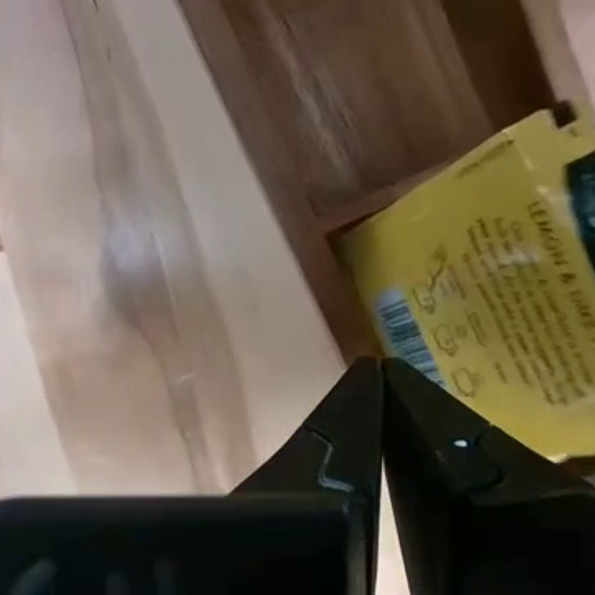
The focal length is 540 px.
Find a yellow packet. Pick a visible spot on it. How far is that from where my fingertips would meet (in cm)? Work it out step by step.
Where the fingertips would meet: at (390, 386), depth ≈ 10.9 cm
Yellow packet: at (483, 295), depth ≈ 12.2 cm
Forward = object depth - fingertip depth = 12.2 - 10.9 = 1.3 cm
Right of the fingertips ≈ 2.3 cm
Down from the fingertips ≈ -1.8 cm
Total distance = √(forward² + right² + down²) = √(1.3² + 2.3² + (-1.8)²) = 3.2 cm
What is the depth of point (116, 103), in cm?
15.8
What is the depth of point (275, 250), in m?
0.17
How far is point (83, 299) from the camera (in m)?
0.16
